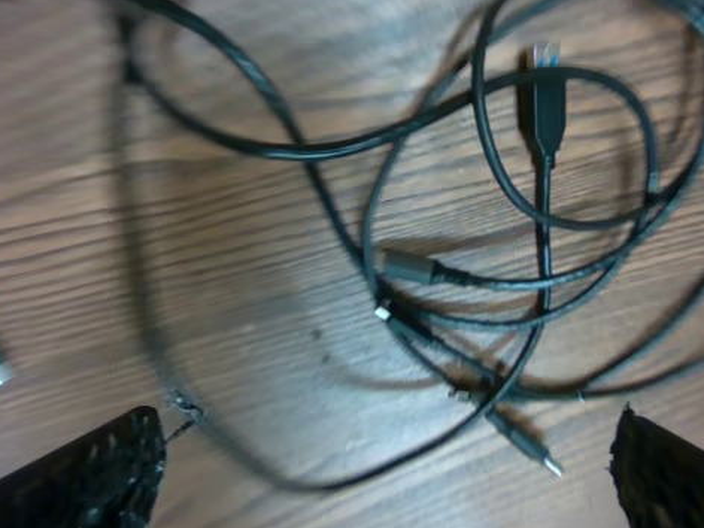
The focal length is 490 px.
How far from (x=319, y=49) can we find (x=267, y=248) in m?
0.08

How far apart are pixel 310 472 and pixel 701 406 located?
0.696 ft

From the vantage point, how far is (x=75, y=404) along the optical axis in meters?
0.23

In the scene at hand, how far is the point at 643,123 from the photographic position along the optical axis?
187 millimetres

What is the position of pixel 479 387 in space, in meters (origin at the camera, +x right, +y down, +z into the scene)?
(0.063, 0.060, 0.233)

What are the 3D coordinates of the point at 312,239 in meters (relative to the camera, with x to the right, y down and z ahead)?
(-0.016, -0.010, 0.203)

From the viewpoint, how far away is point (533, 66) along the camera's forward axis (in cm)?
18.2

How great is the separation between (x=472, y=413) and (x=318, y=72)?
173 millimetres

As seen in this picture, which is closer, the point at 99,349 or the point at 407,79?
the point at 407,79

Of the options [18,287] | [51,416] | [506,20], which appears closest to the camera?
[506,20]

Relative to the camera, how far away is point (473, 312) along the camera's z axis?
21.9 cm

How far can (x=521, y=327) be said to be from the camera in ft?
0.70

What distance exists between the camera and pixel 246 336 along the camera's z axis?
218 millimetres

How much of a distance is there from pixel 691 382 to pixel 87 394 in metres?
0.30

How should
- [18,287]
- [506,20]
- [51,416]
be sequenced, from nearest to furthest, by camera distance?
[506,20] < [18,287] < [51,416]

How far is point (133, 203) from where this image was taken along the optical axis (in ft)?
0.64

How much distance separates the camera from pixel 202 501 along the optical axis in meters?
0.25

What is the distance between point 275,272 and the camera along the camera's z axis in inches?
8.18

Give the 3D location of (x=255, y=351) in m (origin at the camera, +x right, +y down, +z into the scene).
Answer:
(-0.042, 0.039, 0.220)

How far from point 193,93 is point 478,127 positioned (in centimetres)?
10.7

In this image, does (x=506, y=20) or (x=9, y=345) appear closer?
(x=506, y=20)

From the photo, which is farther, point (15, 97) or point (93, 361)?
point (93, 361)
